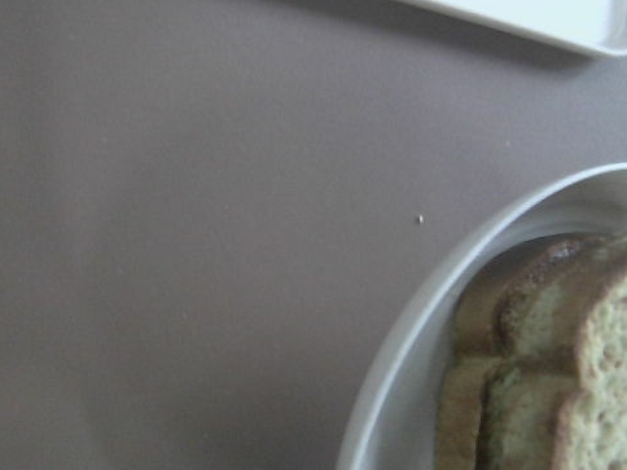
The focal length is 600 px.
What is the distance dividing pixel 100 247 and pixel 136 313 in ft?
0.085

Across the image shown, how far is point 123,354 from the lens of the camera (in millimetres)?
205

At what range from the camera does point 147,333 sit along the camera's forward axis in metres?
0.208

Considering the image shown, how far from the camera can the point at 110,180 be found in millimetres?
204

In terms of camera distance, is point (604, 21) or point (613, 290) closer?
point (613, 290)

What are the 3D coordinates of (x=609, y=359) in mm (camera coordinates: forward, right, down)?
(139, 67, 28)

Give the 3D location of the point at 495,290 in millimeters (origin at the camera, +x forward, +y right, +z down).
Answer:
(161, 48, 15)

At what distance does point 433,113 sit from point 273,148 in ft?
0.244

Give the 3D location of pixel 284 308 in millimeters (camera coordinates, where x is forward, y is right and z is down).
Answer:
(229, -11, 28)

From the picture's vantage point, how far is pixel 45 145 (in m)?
0.195

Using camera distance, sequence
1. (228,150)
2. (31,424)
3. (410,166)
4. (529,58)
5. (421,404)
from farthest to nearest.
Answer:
(529,58) > (410,166) > (228,150) > (31,424) > (421,404)

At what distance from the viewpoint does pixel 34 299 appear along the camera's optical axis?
193 millimetres

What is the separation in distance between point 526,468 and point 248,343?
0.113 meters

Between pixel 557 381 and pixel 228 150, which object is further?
pixel 228 150

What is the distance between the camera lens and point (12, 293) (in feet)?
0.625

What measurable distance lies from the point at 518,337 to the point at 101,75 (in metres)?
0.155

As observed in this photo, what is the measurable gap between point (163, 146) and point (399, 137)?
97 millimetres

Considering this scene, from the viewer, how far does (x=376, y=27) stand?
0.809 ft

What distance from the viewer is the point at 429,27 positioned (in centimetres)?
25.7

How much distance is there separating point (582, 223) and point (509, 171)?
0.274 feet

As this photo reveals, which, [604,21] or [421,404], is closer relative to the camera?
[421,404]

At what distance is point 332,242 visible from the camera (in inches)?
9.37

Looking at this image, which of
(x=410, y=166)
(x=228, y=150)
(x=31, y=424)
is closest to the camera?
(x=31, y=424)
